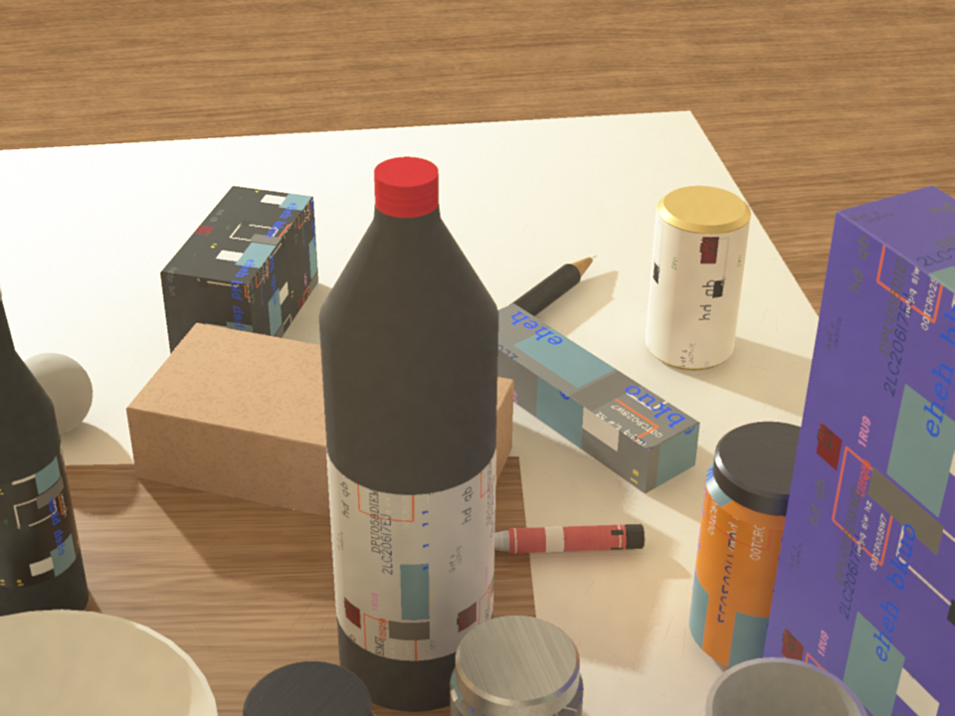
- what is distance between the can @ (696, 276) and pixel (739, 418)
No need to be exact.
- 10 centimeters
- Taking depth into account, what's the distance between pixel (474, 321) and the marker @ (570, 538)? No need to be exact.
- 26 centimeters
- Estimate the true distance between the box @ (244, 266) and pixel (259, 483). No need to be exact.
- 18 centimeters
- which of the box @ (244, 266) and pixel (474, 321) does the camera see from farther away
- The box @ (244, 266)
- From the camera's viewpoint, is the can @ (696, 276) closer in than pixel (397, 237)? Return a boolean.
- False
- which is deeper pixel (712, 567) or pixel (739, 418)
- Pixel (739, 418)
